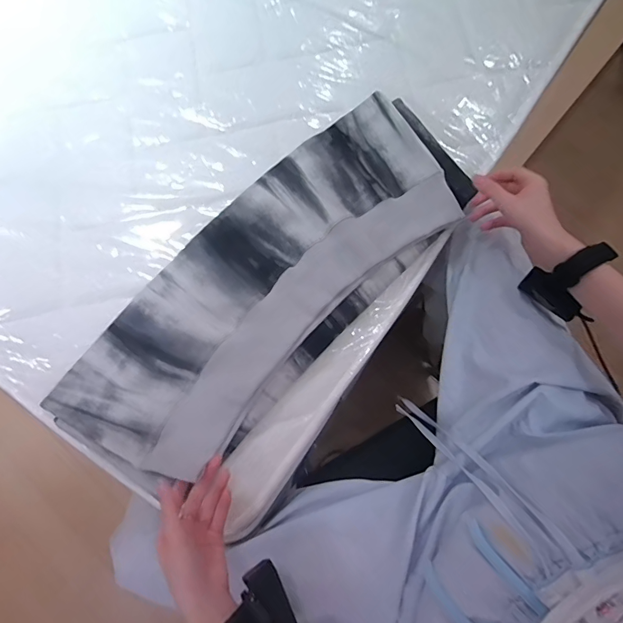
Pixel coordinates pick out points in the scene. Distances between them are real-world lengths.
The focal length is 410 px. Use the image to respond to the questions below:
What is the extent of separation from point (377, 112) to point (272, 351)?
1.211 ft

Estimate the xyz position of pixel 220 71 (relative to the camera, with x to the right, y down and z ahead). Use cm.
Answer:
(-14.1, -37.1, 63.2)

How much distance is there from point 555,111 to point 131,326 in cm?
128.7

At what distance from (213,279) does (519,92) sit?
543mm

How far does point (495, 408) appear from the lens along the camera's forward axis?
478 millimetres

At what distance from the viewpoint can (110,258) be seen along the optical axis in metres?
0.558

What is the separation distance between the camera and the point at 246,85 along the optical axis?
0.623 meters

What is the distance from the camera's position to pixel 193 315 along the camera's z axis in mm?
495

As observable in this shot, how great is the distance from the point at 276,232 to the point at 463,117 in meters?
0.333

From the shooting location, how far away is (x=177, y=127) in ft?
1.982

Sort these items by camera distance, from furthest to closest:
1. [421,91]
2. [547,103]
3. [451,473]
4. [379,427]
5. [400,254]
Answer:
[547,103], [379,427], [421,91], [400,254], [451,473]

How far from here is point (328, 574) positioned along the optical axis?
446 millimetres

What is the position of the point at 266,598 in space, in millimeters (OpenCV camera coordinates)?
(-45, 288, 410)

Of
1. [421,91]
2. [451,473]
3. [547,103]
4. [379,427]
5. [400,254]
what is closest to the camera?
[451,473]

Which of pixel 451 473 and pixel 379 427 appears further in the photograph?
pixel 379 427

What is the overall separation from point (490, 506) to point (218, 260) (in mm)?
401

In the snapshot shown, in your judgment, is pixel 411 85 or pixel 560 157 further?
pixel 560 157

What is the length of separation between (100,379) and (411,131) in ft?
1.703

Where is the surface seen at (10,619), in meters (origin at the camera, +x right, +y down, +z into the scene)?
(-0.653, 0.669, 0.888)

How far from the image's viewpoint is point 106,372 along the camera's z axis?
19.54 inches

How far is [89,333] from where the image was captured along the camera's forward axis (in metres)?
0.532

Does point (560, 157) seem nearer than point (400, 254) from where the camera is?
No

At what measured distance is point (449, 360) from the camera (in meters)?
0.553
